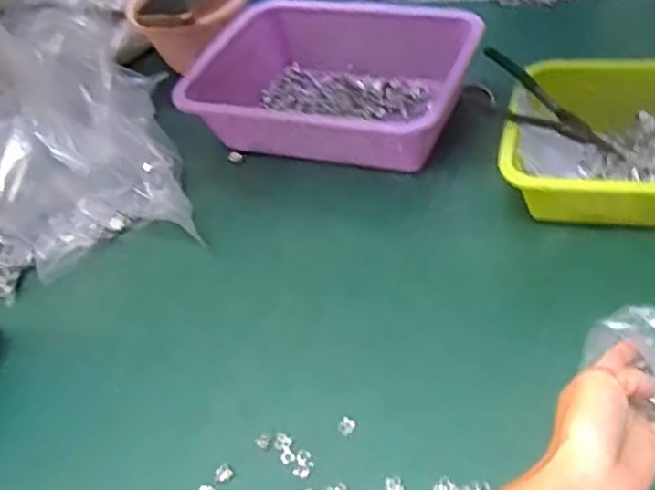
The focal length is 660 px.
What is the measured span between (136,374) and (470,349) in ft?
0.972

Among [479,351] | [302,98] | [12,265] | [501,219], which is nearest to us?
[479,351]

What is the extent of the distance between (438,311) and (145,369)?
269 mm

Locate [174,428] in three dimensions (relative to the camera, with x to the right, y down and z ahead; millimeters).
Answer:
(-123, 155, 570)

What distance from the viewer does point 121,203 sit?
0.701 metres

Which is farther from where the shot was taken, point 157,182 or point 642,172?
point 157,182

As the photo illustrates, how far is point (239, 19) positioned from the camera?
2.860ft

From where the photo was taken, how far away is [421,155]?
693 mm

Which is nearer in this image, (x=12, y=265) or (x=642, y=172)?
(x=642, y=172)

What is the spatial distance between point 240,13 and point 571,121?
1.428 ft

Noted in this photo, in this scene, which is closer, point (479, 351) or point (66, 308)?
point (479, 351)

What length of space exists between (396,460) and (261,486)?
0.339ft

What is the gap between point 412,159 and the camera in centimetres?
69.2

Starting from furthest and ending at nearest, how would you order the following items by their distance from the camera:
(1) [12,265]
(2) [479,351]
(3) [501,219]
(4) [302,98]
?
(4) [302,98], (1) [12,265], (3) [501,219], (2) [479,351]

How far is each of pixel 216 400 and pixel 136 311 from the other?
140 mm

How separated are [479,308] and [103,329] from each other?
35.1cm

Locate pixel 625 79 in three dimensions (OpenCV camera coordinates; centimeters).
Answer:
(30.4, -16.8, 65.6)

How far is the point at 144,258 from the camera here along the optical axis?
726 millimetres

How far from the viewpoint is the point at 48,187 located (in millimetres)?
753

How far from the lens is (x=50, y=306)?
0.704 metres

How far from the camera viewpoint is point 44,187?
752 millimetres

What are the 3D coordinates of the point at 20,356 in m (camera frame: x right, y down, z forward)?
(-0.272, 0.107, 0.664)

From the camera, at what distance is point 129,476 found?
538mm
